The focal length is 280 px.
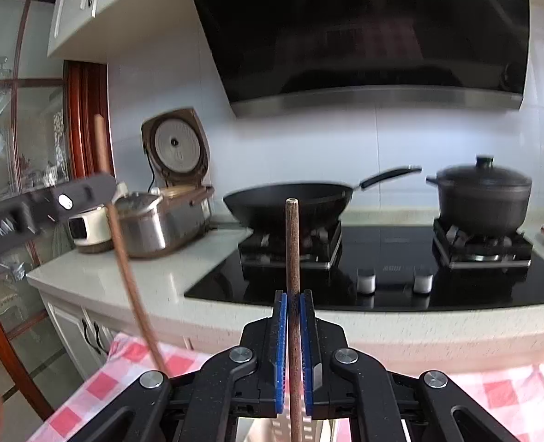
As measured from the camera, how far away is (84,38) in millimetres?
756

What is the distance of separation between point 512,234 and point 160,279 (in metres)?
0.81

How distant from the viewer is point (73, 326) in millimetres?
718

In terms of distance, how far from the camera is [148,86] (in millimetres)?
1036

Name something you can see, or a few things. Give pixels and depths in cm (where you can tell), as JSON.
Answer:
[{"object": "red-and-white checked cloth", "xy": [83, 396], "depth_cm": 37.0}, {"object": "wok", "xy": [265, 211], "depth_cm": 57.1}, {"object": "darker wooden stick", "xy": [292, 243]}, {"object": "lidded pot", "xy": [482, 197], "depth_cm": 43.4}, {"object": "black hob", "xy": [383, 280], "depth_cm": 50.4}, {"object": "rice cooker", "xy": [162, 220], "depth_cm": 75.7}]

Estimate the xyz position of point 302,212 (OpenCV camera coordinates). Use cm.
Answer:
(5.9, -1.6, 55.6)

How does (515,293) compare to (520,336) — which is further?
(515,293)

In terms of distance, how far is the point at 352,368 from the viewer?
0.233ft

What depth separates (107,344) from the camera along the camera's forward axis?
65.0 cm

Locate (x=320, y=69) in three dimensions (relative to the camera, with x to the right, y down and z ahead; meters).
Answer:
(0.124, -0.410, 0.685)

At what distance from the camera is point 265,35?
0.65 metres

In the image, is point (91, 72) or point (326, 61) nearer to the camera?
point (326, 61)

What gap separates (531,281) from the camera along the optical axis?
1.224 ft

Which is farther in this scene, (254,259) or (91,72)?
(91,72)

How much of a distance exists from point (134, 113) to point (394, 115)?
104.9 centimetres

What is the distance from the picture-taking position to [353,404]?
6.3cm

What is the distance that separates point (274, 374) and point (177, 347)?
53.5 centimetres

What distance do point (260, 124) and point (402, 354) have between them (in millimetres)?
817
